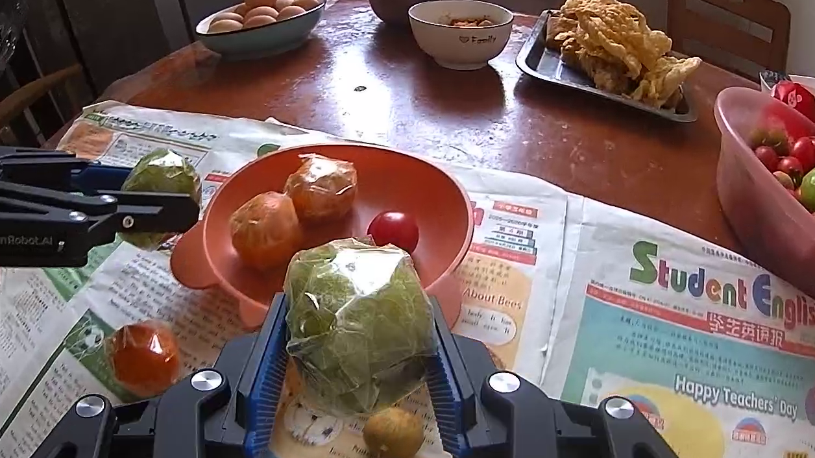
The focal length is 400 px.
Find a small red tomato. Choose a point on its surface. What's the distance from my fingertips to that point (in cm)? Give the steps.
Where the fingertips would meet: at (357, 318), depth ≈ 12.9 cm
Small red tomato: at (392, 226), depth ≈ 20.8 cm
Ahead = object depth - fingertip depth = 20.8 - 12.9 = 7.9 cm
Right of the fingertips ≈ 1.9 cm
Down from the fingertips ≈ -2.7 cm
Distance = √(ahead² + right² + down²) = √(7.9² + 1.9² + (-2.7)²) = 8.6 cm
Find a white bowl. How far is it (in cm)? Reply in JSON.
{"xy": [457, 48], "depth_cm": 36.3}
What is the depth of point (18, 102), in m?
0.78
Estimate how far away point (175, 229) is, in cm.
17.4
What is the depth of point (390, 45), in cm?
47.1
